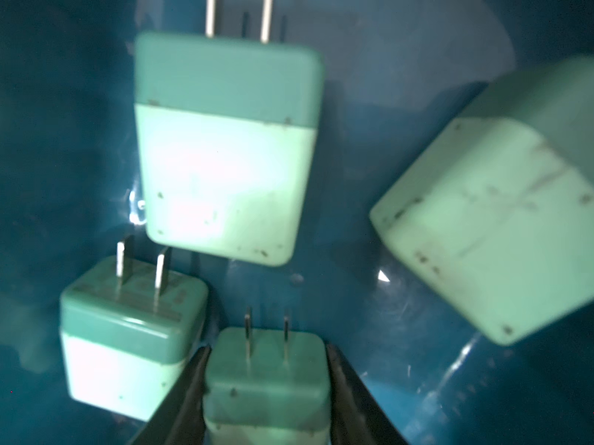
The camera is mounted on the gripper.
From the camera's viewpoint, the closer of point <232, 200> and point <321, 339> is point <232, 200>.
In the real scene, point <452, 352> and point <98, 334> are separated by 4.9 inches, point to point.
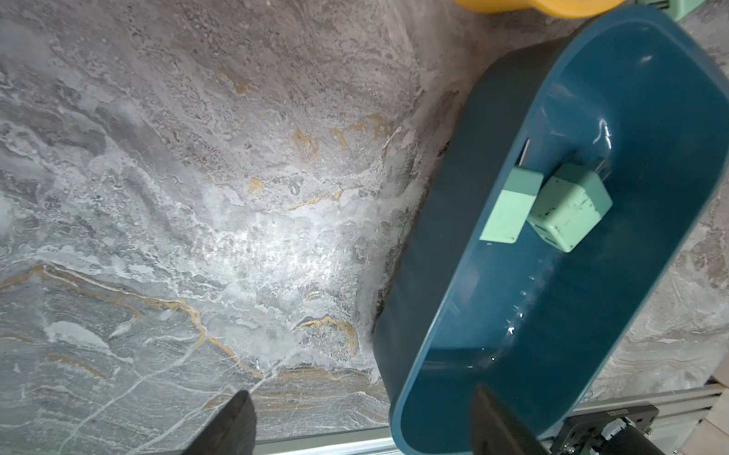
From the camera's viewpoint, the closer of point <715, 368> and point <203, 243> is point <203, 243>.
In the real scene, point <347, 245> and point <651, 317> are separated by 15.3 inches, point to point.
